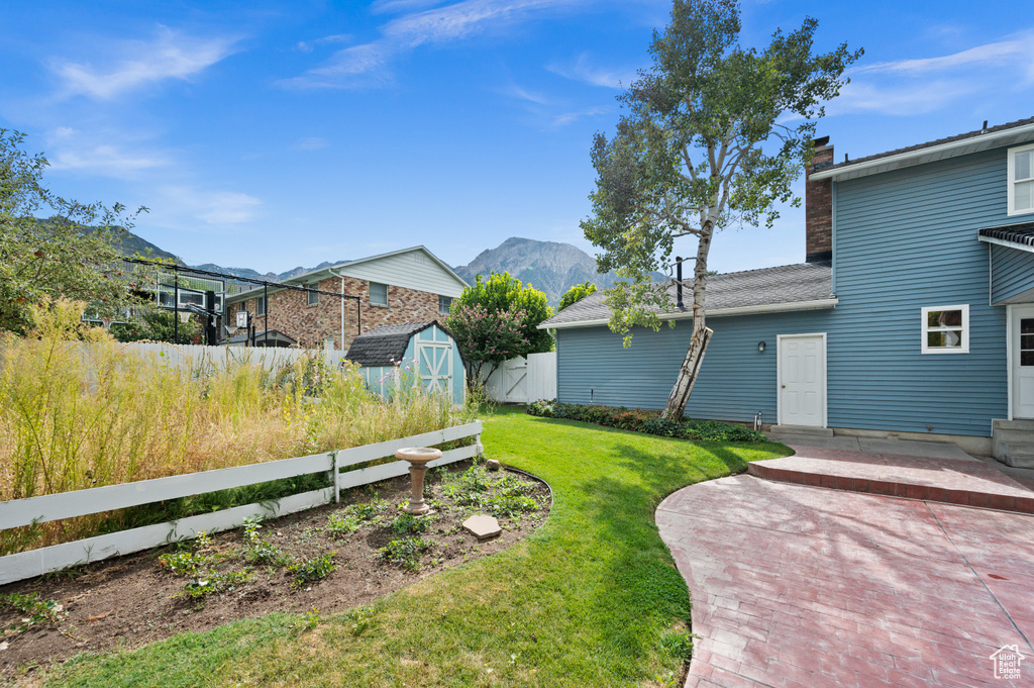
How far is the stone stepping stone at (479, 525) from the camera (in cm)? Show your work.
Edges: (462, 526), (500, 526)
Actual span: about 33.2 cm
Apparent span = 500 - 462 = 38 px
Focal length: about 400 px
Distance = focal length * actual span / apparent span = 400 * 33.2 / 38 = 349.5 cm
